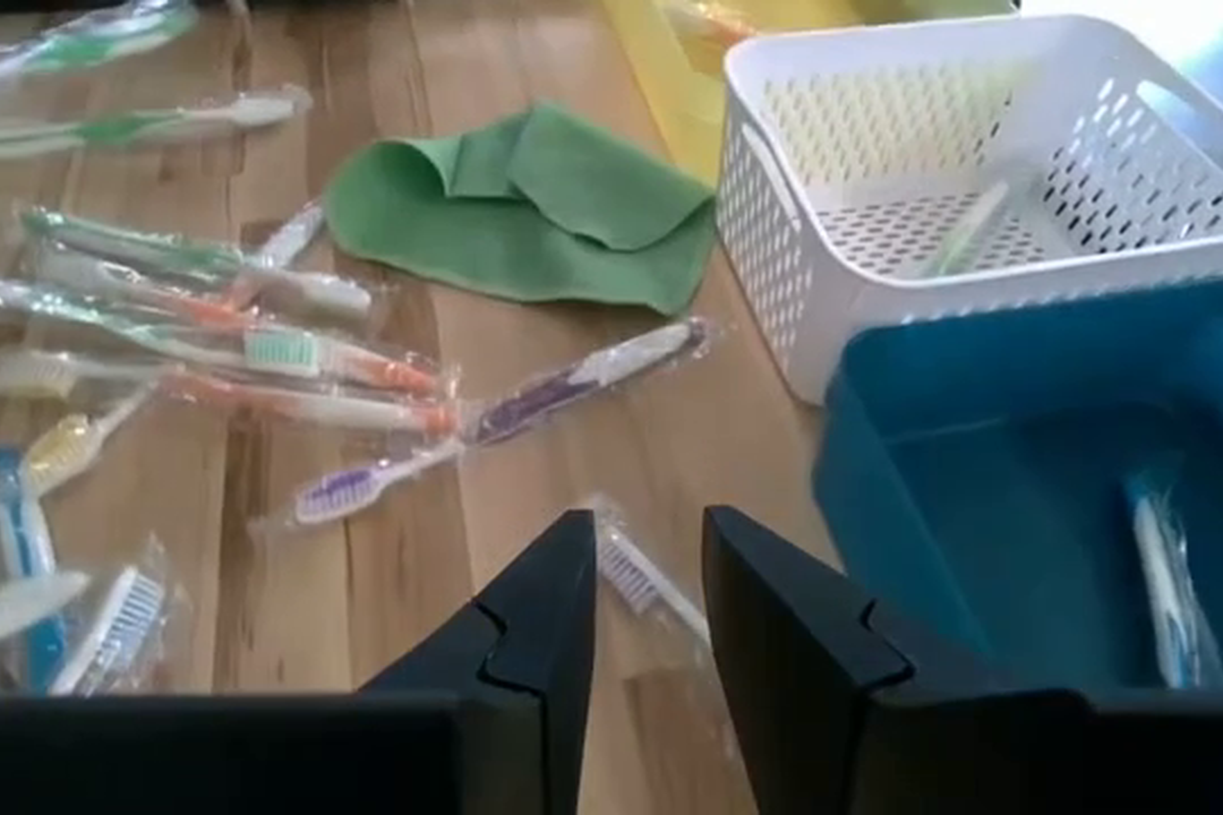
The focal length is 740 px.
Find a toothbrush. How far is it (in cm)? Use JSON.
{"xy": [130, 614], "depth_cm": 23.1}
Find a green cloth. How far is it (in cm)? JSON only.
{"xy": [522, 211], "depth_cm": 36.0}
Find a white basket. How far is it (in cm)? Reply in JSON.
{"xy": [888, 114], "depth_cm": 35.0}
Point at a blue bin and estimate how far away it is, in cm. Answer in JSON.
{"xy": [999, 410], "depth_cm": 29.9}
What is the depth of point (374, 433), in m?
0.287
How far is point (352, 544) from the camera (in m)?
0.263
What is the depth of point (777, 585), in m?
0.077
